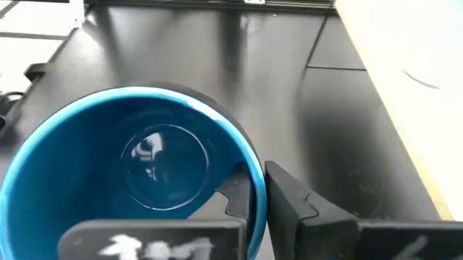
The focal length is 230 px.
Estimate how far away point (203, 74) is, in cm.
47.8
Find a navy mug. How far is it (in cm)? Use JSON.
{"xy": [129, 157], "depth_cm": 14.6}
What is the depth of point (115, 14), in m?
0.608
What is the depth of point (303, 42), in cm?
55.7
